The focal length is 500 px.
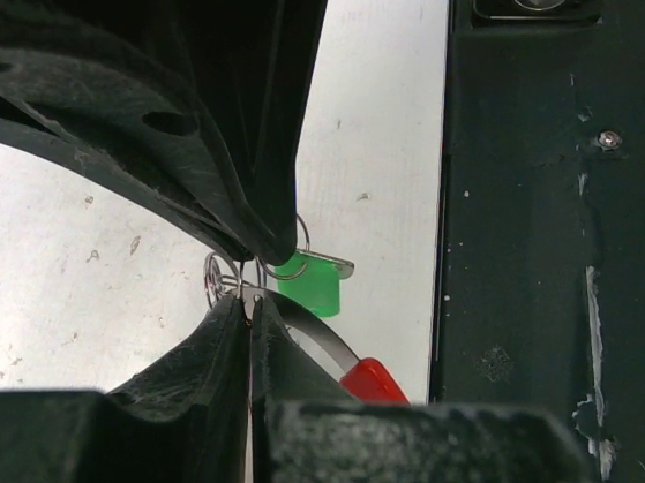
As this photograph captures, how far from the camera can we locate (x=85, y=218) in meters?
0.270

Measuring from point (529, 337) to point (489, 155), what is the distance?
0.097 m

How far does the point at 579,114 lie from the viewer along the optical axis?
280 mm

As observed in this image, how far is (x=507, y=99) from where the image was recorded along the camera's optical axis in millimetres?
287

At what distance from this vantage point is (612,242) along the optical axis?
247 mm

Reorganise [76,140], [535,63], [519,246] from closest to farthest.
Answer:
[76,140] → [519,246] → [535,63]

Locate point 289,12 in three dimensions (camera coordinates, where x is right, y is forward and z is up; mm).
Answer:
(-7, 106, 49)

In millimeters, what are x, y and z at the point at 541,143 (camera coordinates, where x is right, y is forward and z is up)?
(113, 274, 51)

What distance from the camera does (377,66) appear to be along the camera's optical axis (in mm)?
305

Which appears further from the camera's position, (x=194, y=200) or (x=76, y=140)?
(x=194, y=200)

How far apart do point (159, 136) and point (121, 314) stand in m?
0.190

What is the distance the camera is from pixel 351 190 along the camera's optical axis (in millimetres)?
268

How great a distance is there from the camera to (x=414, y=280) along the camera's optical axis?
0.245m

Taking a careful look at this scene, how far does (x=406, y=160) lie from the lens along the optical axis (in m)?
0.274

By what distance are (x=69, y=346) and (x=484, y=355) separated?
198mm

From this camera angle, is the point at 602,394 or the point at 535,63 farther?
the point at 535,63

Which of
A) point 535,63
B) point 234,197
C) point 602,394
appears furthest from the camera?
point 535,63

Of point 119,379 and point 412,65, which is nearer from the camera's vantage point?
point 119,379

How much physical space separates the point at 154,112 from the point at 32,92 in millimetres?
17

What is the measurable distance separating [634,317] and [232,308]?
19.0 cm

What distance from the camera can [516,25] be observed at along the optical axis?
0.310 meters

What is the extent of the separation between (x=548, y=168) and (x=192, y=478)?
254 mm

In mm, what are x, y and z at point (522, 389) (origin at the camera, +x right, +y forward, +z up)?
(84, 220, -63)
